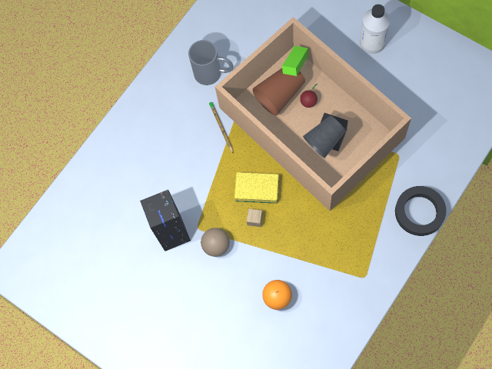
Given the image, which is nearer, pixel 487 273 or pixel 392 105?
pixel 392 105

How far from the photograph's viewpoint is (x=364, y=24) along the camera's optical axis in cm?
195.1

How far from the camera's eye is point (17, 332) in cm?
249.6

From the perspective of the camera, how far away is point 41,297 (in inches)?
74.39

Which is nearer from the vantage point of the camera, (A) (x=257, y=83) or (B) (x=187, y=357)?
(B) (x=187, y=357)

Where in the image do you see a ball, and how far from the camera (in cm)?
(308, 98), 196.5 cm

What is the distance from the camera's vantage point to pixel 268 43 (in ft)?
6.35

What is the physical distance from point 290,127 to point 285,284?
0.40 metres

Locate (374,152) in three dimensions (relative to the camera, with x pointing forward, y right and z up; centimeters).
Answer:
(182.7, 29.0, 7.2)

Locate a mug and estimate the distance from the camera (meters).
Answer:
[204,56], 2.039 meters

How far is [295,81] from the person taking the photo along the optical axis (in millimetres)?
1951

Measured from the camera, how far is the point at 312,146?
191.9cm

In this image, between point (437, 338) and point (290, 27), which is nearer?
point (290, 27)

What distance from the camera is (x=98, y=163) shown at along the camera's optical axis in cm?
199.2

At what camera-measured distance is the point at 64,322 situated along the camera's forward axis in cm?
186.7

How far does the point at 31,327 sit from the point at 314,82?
1183 millimetres

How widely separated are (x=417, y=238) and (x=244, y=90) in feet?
1.83

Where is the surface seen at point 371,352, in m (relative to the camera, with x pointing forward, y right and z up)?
(2.409, 0.373, -0.498)

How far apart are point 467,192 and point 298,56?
89.8 centimetres
